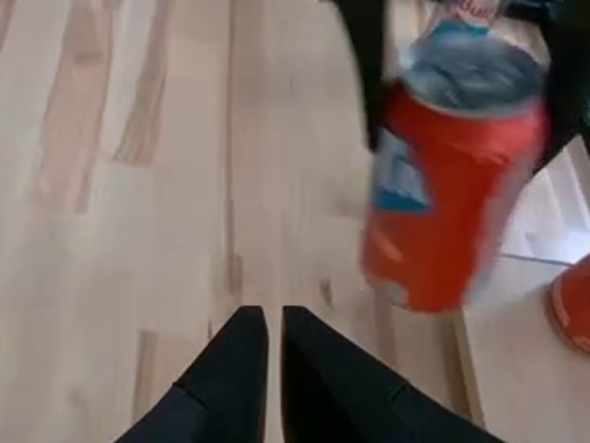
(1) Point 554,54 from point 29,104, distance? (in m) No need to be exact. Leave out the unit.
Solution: 0.36
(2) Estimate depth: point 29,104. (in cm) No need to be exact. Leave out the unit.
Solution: 45
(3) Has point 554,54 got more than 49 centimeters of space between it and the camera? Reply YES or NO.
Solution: NO.
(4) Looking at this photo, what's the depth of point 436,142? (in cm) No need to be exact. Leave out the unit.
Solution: 24
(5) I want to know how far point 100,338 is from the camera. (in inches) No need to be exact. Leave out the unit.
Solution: 15
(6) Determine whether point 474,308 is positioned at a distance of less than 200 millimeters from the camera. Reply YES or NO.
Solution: NO.
